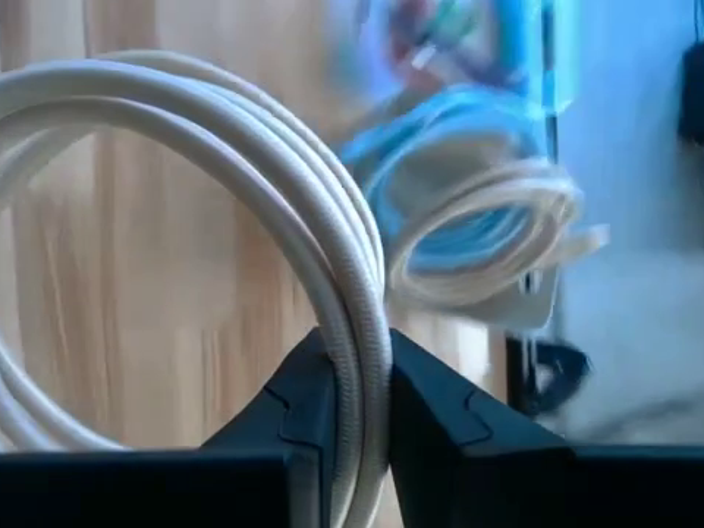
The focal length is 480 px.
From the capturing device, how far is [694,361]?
107.73 inches

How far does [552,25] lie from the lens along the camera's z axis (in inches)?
16.31

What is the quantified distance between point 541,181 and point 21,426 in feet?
0.96

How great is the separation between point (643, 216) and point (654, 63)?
2.349ft

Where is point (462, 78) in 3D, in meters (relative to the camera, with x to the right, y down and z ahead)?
(0.098, -0.167, 0.435)

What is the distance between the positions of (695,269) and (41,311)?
10.326 ft

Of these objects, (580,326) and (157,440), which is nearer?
(157,440)

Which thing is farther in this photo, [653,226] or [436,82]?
[653,226]

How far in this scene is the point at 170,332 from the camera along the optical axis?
301 mm

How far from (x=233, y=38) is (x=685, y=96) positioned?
2.83 m

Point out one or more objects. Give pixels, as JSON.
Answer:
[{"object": "white coiled USB cable", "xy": [153, 220]}]

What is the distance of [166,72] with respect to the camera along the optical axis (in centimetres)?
9.8

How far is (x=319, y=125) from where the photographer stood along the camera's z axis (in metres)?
0.36

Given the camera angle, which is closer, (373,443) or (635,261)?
(373,443)

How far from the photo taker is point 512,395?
48.9 centimetres

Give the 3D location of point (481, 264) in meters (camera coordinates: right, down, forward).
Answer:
(0.089, 0.001, 0.339)

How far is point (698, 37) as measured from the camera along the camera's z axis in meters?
2.43

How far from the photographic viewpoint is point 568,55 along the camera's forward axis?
1.321 ft
